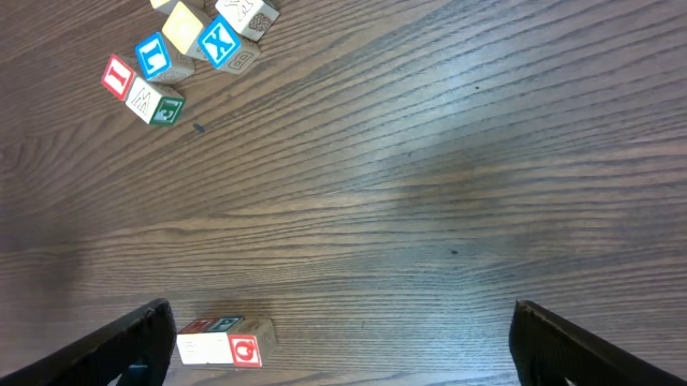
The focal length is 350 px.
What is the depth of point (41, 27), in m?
0.36
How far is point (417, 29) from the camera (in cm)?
24.9
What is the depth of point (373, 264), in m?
0.29
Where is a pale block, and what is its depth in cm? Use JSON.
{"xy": [187, 23], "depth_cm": 27.1}
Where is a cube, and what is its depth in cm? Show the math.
Pixel: (230, 49)
Endpoints: (213, 63), (238, 35)
Size in pixels = sqrt((238 - 213)**2 + (63 - 35)**2) = 38 px
Physical size ~ 2.9 cm
Depth = focal length * physical size / size in pixels = 350 * 2.9 / 38 = 26.7 cm
